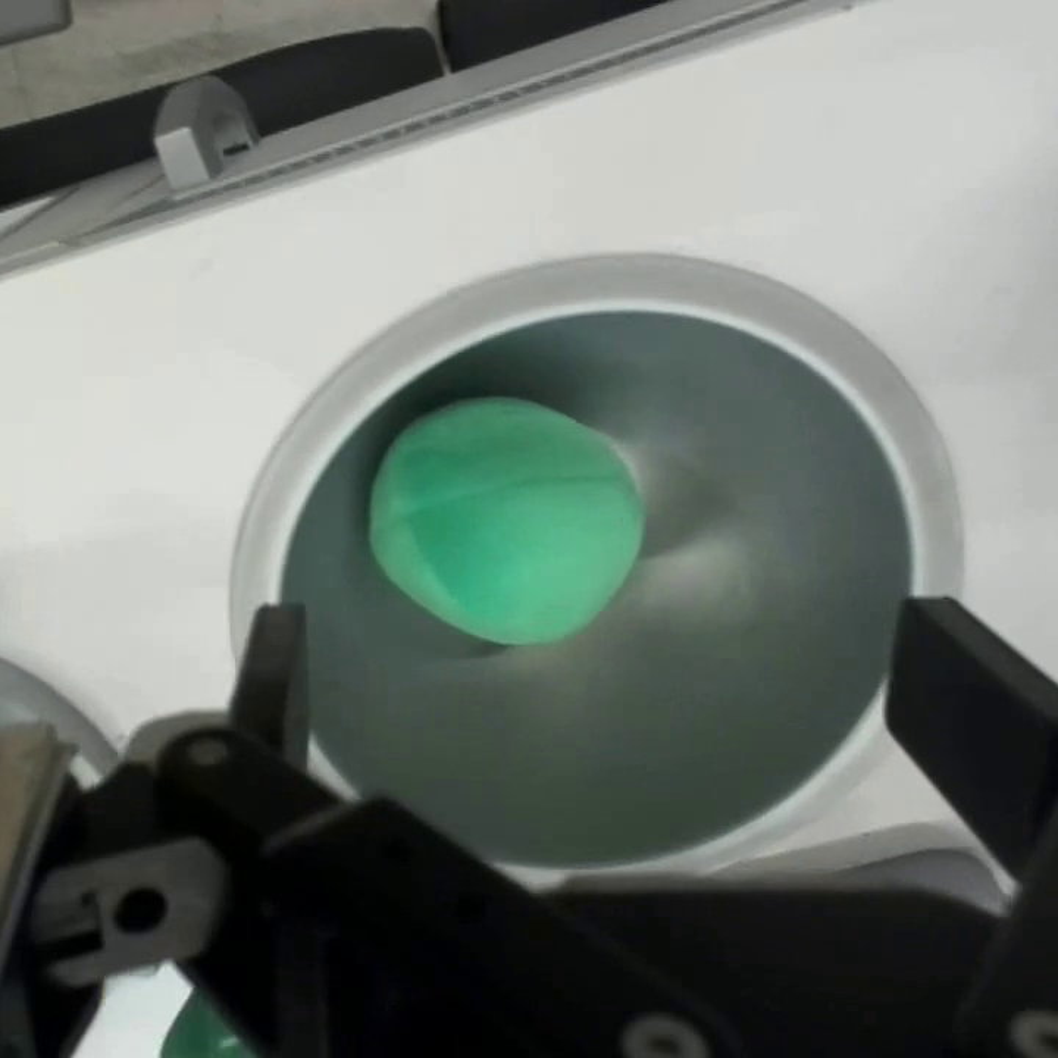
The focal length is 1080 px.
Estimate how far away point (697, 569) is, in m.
0.261
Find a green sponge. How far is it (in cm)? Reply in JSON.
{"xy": [506, 497], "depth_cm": 23.6}
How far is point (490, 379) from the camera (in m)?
0.234
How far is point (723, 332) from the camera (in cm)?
21.6
